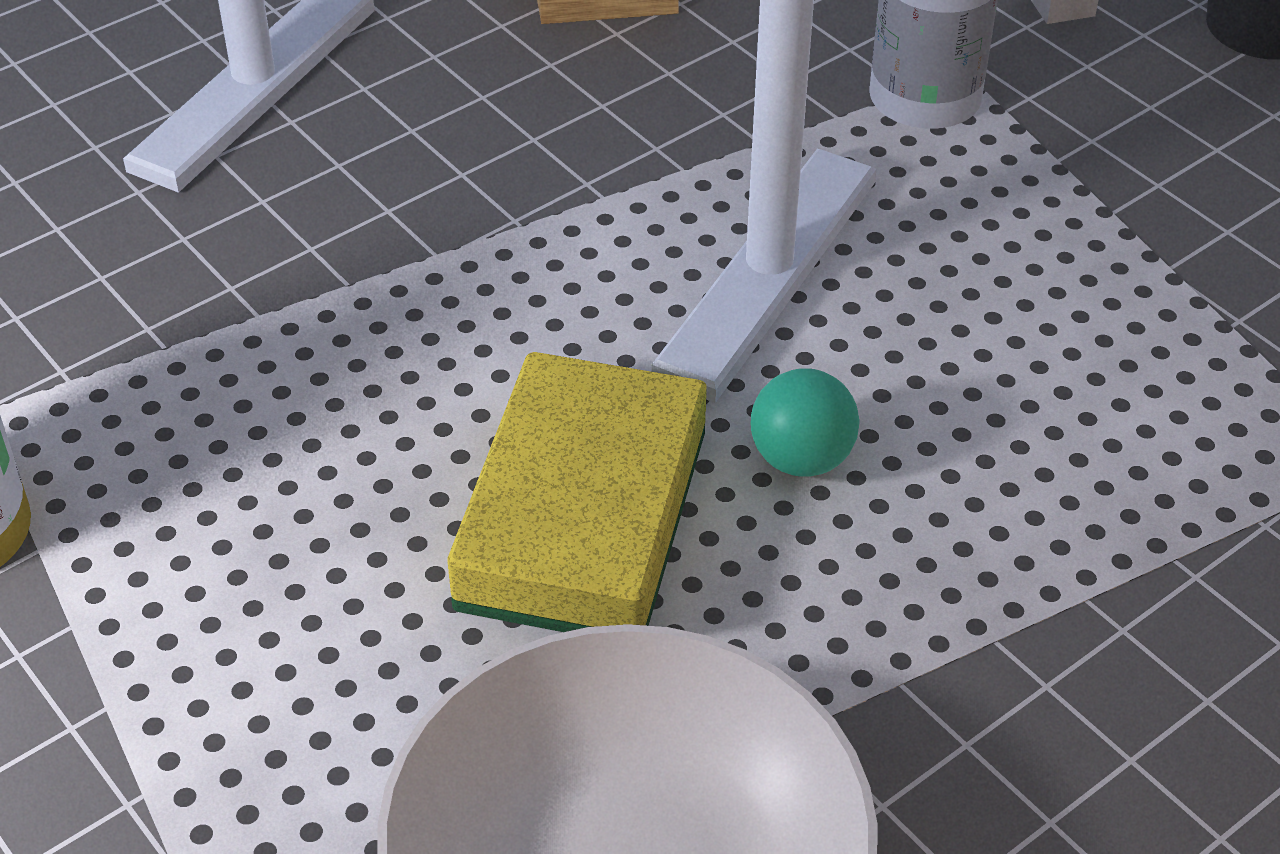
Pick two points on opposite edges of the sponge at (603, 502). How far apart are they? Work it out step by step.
Actual span ≈ 7.7 cm
Endpoints: (483, 467), (677, 524)
Apparent span = √((677 − 483)² + (524 − 467)²) = 202 px
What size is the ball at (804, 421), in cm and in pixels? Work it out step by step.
Actual span ≈ 4.2 cm
Endpoints: (780, 470), (828, 374)
Apparent span = √((828 − 780)² + (470 − 374)²) = 107 px
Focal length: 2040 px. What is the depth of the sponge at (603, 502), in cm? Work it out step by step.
Distance from the camera = focal length × actual span ÷ apparent span = 2040 × 7.7 ÷ 202 = 77.8 cm
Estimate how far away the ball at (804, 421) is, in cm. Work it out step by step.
Distance from the camera = focal length × actual span ÷ apparent span = 2040 × 4.2 ÷ 107 = 80.1 cm
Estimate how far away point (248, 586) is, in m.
0.775
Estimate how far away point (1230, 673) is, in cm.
75.0
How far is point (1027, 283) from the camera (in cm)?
89.2
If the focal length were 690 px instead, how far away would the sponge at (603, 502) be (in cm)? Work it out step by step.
Distance from the camera = focal length × actual span ÷ apparent span = 690 × 7.7 ÷ 202 = 26.3 cm
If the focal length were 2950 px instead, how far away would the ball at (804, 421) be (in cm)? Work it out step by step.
Distance from the camera = focal length × actual span ÷ apparent span = 2950 × 4.2 ÷ 107 = 115.8 cm
